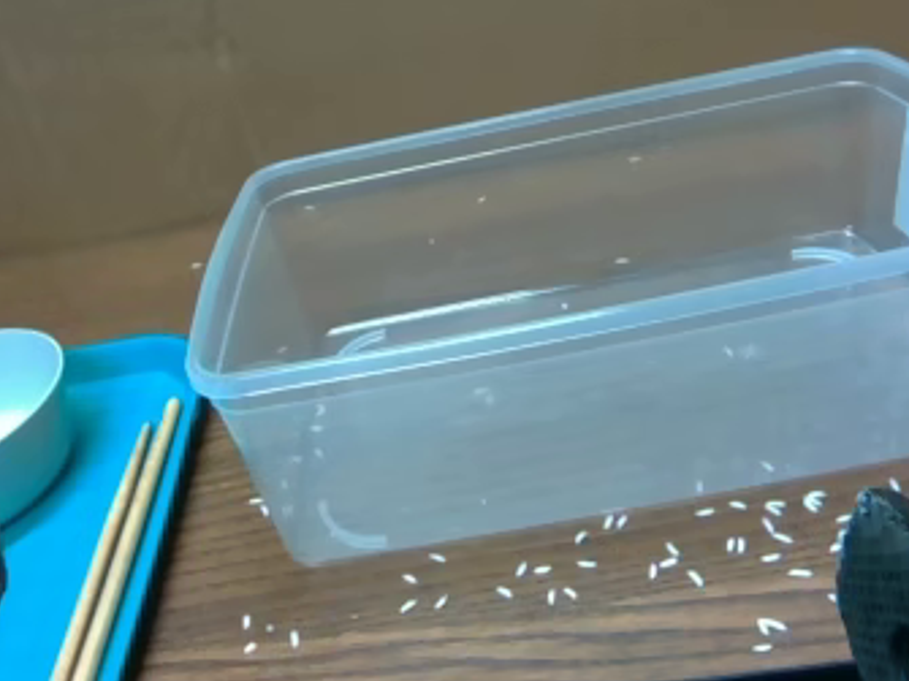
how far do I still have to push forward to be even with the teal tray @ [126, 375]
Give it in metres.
0.326 m.

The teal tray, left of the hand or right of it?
Left.

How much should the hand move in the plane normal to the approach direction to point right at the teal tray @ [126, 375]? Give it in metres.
Left by 0.160 m; down by 0.210 m.

